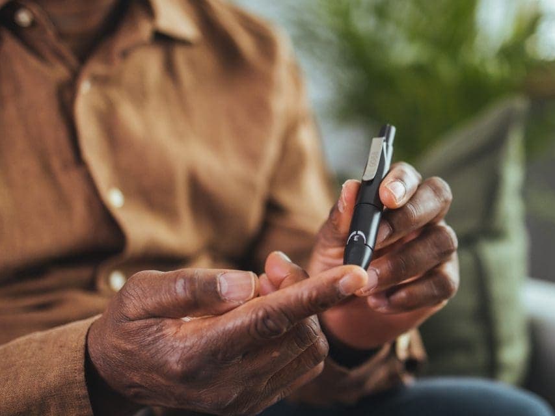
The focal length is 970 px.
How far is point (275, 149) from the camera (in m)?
1.08
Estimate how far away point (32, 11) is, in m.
0.90
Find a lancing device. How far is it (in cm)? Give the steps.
Position in the image: (369, 201)
Edge pixels: (355, 264), (387, 124)
Size in pixels = √((387 − 355)² + (264 − 124)²) = 144 px
True size ≈ 10.4 cm
Depth = focal length × true size ÷ size in pixels = 970 × 10.4 ÷ 144 = 70.1 cm
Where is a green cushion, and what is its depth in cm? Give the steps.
Position in the image: (485, 248)
Edge pixels: (479, 375), (492, 106)
Size in pixels = √((492 − 479)² + (375 − 106)²) = 269 px
True size ≈ 32.0 cm
Depth = focal length × true size ÷ size in pixels = 970 × 32.0 ÷ 269 = 115.4 cm
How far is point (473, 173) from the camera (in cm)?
116.1
